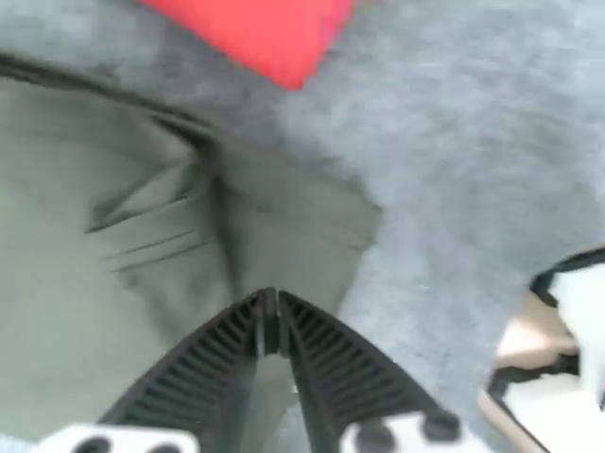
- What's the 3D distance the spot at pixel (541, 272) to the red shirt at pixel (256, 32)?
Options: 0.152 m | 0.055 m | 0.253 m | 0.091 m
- 0.152 m
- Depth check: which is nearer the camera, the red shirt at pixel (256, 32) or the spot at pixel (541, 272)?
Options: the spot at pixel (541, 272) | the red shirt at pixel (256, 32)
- the red shirt at pixel (256, 32)
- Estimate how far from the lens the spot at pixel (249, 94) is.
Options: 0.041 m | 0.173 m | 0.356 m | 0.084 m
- 0.173 m
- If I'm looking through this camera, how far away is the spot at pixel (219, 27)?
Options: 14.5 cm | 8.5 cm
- 14.5 cm
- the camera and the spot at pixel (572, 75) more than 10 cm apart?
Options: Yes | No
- Yes
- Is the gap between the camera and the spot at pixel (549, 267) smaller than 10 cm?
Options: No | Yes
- No
